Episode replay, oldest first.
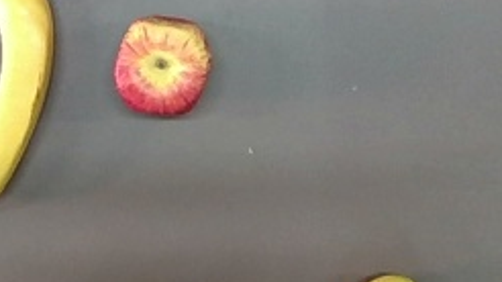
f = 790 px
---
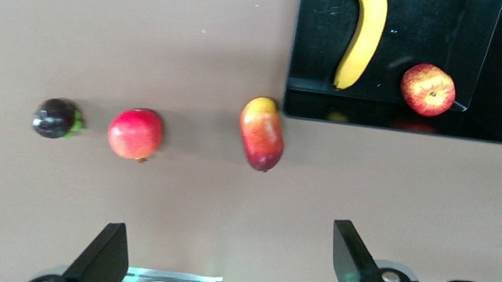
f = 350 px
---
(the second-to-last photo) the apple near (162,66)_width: 2.5 inches
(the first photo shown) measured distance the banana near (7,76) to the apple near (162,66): 4.4 inches
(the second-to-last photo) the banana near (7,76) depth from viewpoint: 21.7 inches
